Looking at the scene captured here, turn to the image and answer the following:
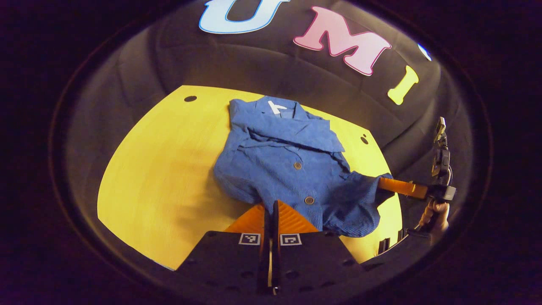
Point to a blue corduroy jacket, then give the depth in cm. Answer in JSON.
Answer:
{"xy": [291, 161], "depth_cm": 34.9}

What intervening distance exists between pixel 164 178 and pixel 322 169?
420 mm

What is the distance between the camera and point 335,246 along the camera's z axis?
5.6cm

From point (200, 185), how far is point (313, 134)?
370 mm

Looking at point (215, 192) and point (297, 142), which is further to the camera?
point (297, 142)

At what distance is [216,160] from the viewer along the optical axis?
0.315 m

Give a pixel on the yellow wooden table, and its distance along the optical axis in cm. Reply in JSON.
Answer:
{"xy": [161, 170], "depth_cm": 25.3}

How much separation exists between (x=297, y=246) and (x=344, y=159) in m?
0.394

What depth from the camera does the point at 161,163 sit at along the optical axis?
0.863 feet

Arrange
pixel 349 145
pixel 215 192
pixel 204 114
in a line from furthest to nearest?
1. pixel 349 145
2. pixel 204 114
3. pixel 215 192

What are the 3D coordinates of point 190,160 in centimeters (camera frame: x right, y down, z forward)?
(-20.1, 1.3, 29.5)

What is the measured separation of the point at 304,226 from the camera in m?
0.089

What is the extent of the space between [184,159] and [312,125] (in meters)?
0.430

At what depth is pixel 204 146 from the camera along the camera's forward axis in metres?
0.330

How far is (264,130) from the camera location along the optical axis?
1.173 feet

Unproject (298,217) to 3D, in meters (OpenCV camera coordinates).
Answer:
(0.023, 0.060, 0.105)

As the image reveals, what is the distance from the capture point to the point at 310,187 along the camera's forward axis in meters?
0.310

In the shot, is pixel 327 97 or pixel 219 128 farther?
pixel 327 97

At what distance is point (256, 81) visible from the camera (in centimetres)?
50.4
